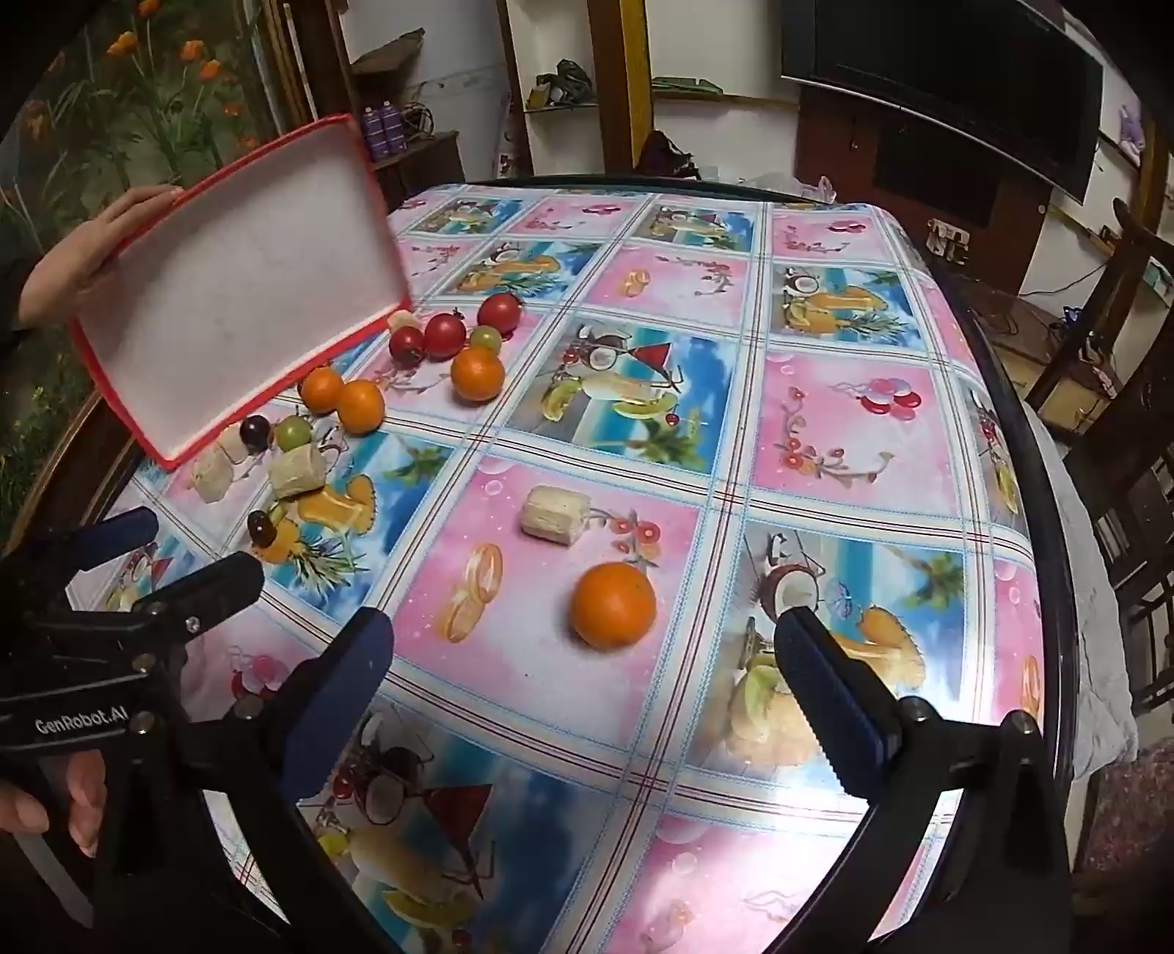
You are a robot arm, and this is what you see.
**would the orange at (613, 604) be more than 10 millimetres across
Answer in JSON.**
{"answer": true}

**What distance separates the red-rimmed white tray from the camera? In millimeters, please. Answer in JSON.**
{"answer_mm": 261}

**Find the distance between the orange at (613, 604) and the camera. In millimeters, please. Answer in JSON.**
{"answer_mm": 172}

